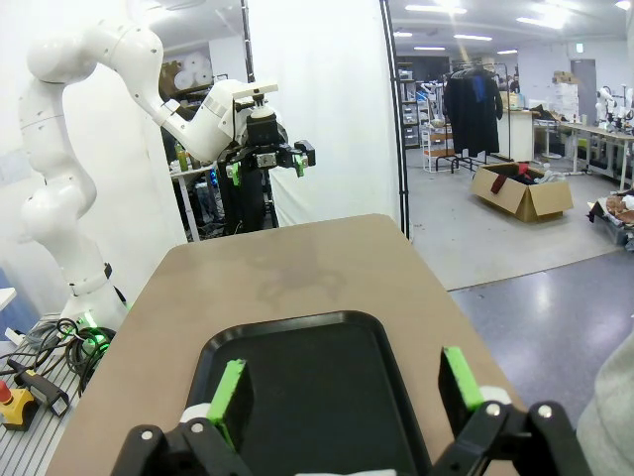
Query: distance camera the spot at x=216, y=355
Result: 49.3 centimetres
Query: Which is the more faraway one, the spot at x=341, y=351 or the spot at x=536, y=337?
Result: The spot at x=536, y=337
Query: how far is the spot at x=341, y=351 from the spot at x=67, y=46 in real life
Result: 73.8 centimetres
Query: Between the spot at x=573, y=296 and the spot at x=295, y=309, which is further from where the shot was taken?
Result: The spot at x=573, y=296
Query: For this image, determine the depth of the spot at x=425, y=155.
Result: 525.9 centimetres
